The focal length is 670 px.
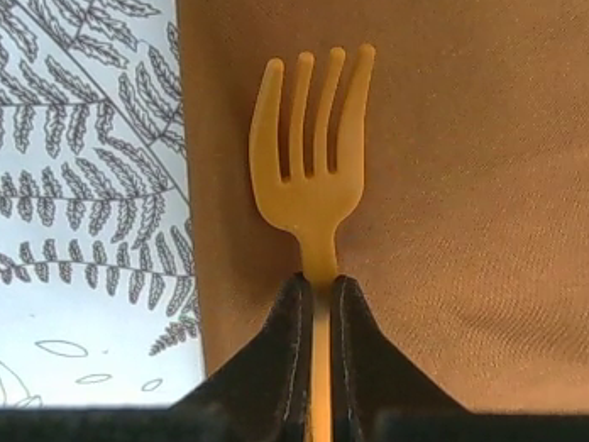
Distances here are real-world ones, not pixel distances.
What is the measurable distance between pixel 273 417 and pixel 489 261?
0.355 feet

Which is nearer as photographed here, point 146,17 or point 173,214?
point 146,17

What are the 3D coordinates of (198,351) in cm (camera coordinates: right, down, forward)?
(-2.5, 3.4, 17.7)

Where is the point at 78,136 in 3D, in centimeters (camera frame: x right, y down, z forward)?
(-4.3, -1.7, 13.6)

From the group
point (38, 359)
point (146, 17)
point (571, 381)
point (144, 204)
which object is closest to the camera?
point (146, 17)

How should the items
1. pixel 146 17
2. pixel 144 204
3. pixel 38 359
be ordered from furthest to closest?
pixel 38 359, pixel 144 204, pixel 146 17

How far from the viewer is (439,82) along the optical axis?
135 mm

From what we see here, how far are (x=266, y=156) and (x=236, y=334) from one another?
2.23 inches

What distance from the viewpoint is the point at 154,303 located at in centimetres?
16.5

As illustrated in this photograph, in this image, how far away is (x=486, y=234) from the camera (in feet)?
0.532

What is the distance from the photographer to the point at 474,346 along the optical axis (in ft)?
0.608

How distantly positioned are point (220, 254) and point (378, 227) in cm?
3.7

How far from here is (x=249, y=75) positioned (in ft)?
0.422

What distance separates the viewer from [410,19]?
0.126 metres

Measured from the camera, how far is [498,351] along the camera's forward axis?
189mm

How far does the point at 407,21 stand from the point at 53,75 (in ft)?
0.224

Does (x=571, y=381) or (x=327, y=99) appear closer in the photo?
(x=327, y=99)

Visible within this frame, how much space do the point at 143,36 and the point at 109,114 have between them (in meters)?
0.018

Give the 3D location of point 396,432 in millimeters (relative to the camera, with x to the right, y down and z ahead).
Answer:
(5, 11, 34)

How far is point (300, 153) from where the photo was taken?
0.432 feet

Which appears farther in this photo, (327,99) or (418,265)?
(418,265)

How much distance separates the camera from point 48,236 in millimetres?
149

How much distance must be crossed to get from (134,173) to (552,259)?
10.7cm
